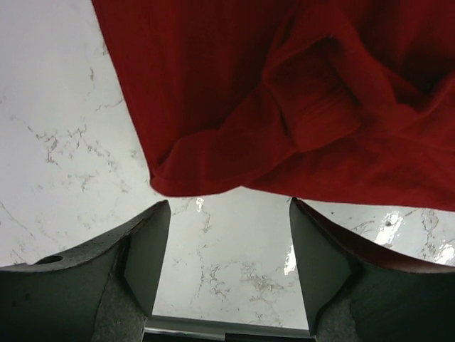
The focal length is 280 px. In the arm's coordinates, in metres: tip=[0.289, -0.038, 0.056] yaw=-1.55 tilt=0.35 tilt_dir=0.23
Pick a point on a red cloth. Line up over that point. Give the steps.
Red cloth: at (321, 100)
Going straight down, the gripper lands at: (231, 185)
Offset right in the image ≈ 0.046 m
Offset up in the image ≈ 0.051 m
Image right, in the arm's axes = (cos(yaw), sin(yaw)) = (cos(-1.55), sin(-1.55)) = (0.021, -1.000)
Image up, in the arm's axes = (-sin(yaw), cos(yaw)) = (1.000, 0.021)
Move = offset right * image right + offset up * image up = 0.046 * (0.021, -1.000) + 0.051 * (1.000, 0.021) = (0.052, -0.045) m
Target = tip + move = (0.289, -0.038) + (0.052, -0.045) = (0.341, -0.083) m
Length of the move = sqrt(0.052^2 + (-0.045)^2) = 0.069 m
Lined up to begin with (within 0.02 m)? 0.069 >= 0.02, so no
